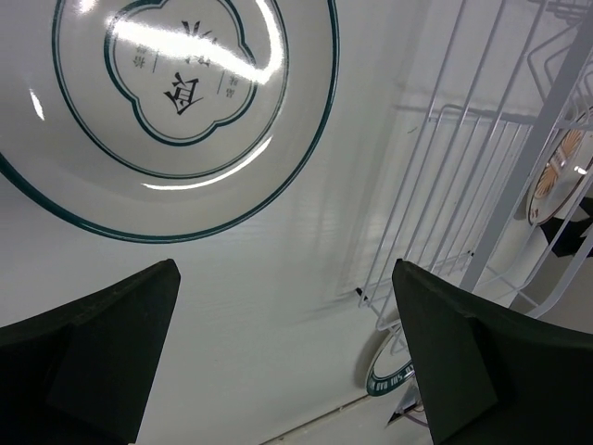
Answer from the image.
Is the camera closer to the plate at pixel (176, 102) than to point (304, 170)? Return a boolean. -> true
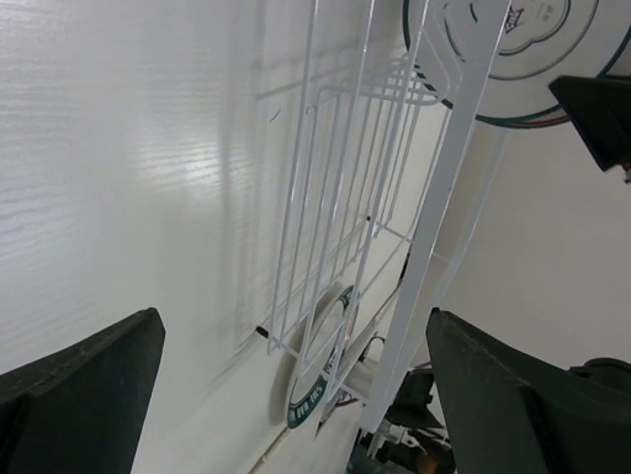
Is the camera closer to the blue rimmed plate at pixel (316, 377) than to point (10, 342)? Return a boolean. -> false
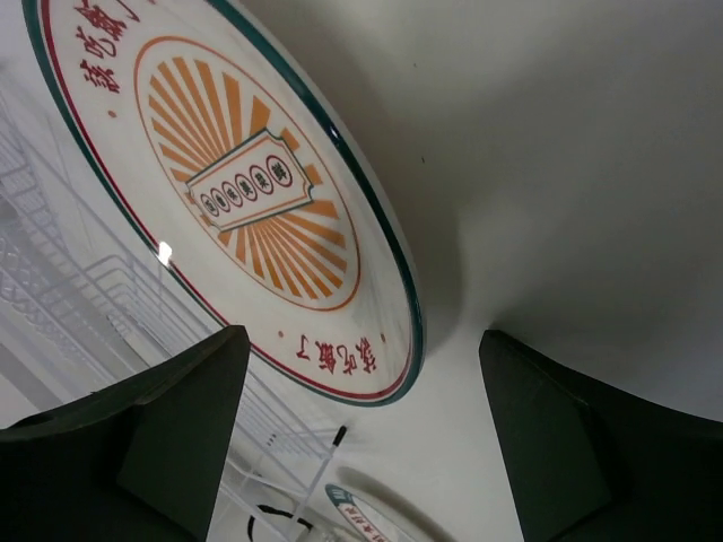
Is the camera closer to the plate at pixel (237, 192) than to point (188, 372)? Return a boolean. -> false
